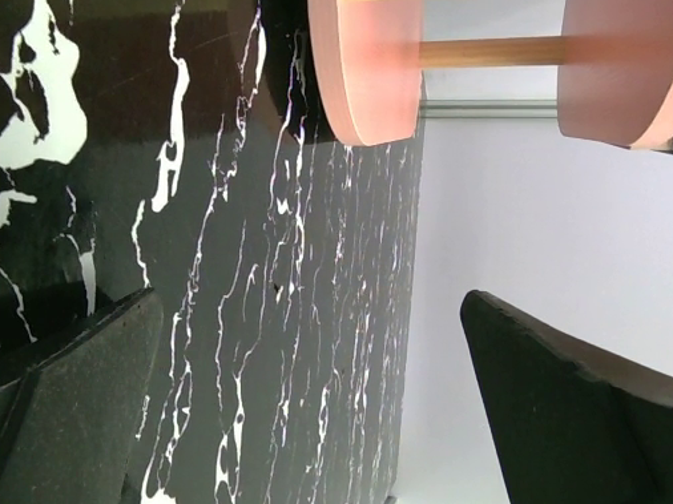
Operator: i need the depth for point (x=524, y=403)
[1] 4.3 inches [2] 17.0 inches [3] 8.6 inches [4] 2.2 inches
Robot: 1
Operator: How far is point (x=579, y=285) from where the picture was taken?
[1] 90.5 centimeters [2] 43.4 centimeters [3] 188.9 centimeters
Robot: 1
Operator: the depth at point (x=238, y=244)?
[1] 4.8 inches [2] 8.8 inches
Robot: 2
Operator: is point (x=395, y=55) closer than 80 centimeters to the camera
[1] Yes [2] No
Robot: 1
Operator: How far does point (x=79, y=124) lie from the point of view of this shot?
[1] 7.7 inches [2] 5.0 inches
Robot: 2
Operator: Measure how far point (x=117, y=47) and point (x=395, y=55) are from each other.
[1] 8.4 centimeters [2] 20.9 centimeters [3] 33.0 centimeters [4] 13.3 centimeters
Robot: 3
